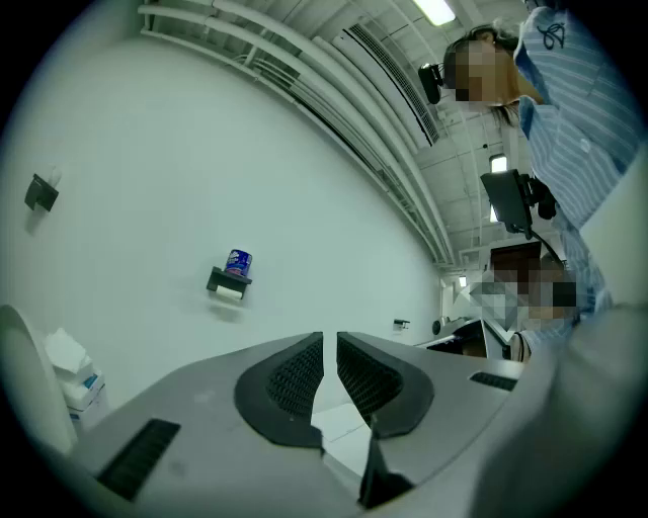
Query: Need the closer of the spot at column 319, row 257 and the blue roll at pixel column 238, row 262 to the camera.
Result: the blue roll at pixel column 238, row 262
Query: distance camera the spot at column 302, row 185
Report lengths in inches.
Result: roughly 39.1 in
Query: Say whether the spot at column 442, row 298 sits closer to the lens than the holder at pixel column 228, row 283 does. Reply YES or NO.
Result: NO
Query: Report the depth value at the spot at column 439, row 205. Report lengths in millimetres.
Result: roughly 2156 mm
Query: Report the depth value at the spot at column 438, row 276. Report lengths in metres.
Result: roughly 3.801 m
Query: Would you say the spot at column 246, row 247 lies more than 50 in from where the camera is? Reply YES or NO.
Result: NO
